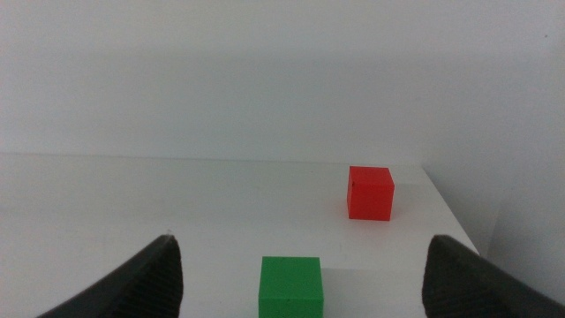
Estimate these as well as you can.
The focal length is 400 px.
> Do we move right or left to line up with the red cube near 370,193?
right
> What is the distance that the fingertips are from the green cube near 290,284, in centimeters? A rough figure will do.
21
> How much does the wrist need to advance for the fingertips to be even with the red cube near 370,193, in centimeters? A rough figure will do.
34
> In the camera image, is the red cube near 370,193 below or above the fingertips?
above
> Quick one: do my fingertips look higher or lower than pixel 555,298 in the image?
higher
